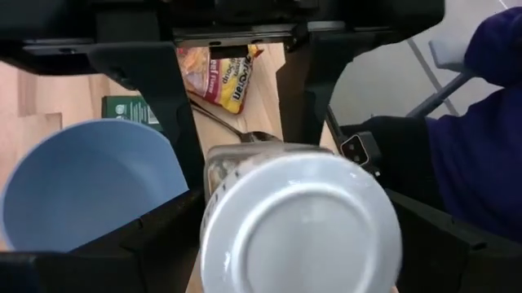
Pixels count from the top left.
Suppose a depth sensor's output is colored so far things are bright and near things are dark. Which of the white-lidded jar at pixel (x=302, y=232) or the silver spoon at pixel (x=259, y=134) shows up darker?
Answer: The white-lidded jar.
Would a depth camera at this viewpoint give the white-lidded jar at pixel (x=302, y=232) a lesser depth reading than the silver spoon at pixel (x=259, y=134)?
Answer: Yes.
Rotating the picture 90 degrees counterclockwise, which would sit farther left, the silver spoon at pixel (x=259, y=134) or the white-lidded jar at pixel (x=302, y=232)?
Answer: The silver spoon.
